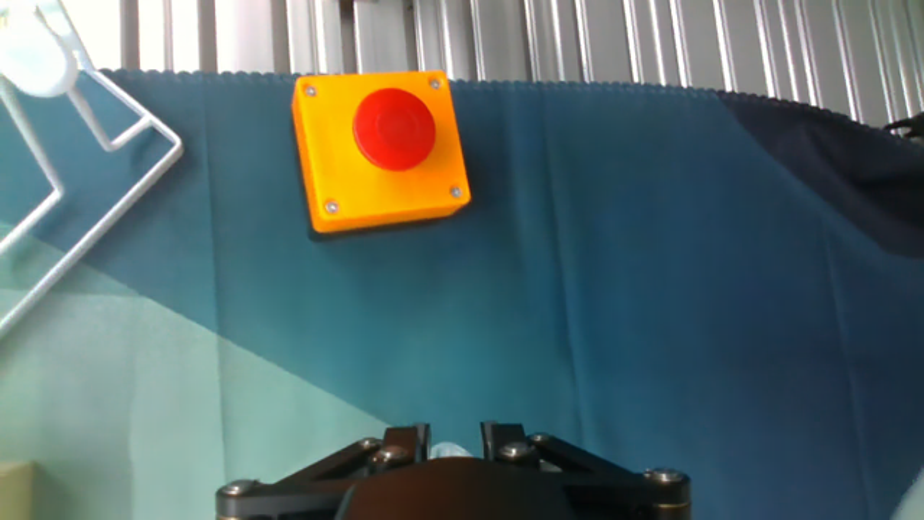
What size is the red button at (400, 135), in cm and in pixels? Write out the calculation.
Real size ≈ 3.8 cm
Edges: (364, 100), (424, 159)
Apparent size = √((424 - 364)² + (159 - 100)²) = 84 px
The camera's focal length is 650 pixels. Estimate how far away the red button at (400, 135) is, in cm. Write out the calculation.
Distance = focal length × real size / apparent size = 650 × 3.8 / 84 = 29.4 cm
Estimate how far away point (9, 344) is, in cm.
31.7
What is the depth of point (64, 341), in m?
0.325
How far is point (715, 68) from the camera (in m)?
0.480
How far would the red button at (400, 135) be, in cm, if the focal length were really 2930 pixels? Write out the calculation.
Distance = focal length × real size / apparent size = 2930 × 3.8 / 84 = 132.5 cm
